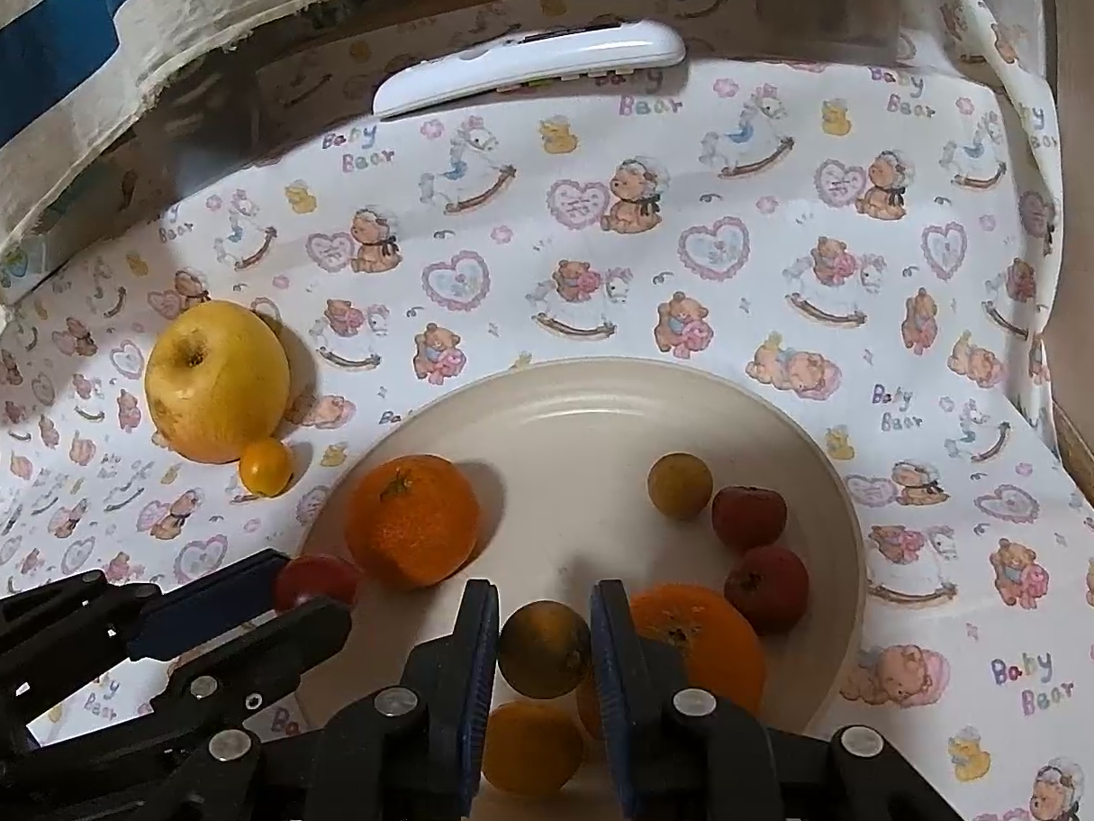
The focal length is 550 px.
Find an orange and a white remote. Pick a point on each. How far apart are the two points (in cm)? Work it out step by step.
Orange: at (411, 518), depth ≈ 18.0 cm
White remote: at (526, 58), depth ≈ 18.6 cm
Offset across the image ≈ 18.8 cm
Depth offset = 18.6 − 18.0 = 0.6 cm
Total distance = √(offset across the image² + depth offset²) = √(18.8² + 0.6²) = 18.8 cm
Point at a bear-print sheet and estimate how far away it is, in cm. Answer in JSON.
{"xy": [841, 241], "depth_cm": 23.1}
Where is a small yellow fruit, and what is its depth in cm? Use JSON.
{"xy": [266, 465], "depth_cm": 25.1}
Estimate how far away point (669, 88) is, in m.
0.198
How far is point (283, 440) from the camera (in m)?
0.296
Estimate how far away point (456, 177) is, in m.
0.234
